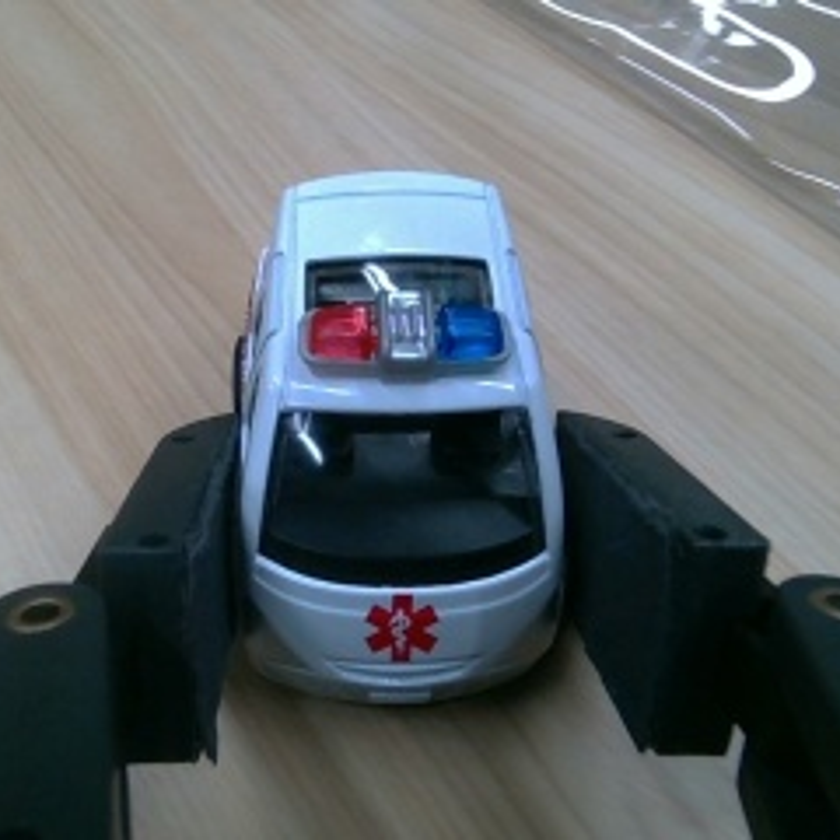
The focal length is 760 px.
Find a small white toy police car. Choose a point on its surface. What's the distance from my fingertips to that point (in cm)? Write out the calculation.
Where the fingertips would meet: pixel (394, 477), depth ≈ 11.2 cm
Small white toy police car: pixel (400, 491), depth ≈ 8.3 cm
Forward = object depth - fingertip depth = 8.3 - 11.2 = -2.9 cm
Right of the fingertips ≈ -0.2 cm
Down from the fingertips ≈ -0.1 cm
Distance = sqrt(forward^2 + right^2 + down^2) = sqrt((-2.9)^2 + (-0.2)^2 + (-0.1)^2) = 2.9 cm
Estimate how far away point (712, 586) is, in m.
0.068
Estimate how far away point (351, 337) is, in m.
0.083
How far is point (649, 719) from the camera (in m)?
0.073
